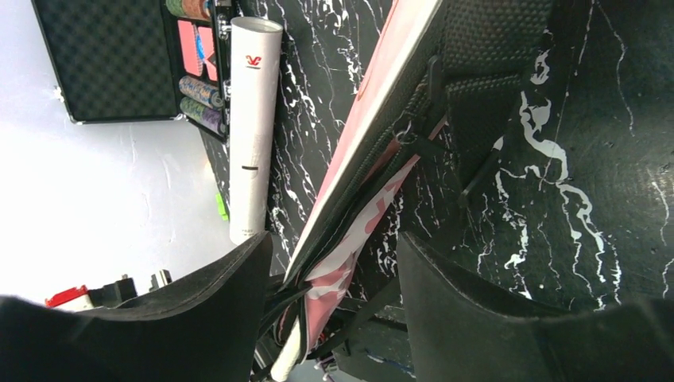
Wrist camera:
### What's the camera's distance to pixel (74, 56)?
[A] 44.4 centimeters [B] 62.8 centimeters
[B]

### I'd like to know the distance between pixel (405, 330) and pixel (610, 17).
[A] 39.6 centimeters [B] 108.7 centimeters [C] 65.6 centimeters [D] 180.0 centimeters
[A]

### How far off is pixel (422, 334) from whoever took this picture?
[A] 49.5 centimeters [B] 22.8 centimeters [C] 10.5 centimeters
[C]

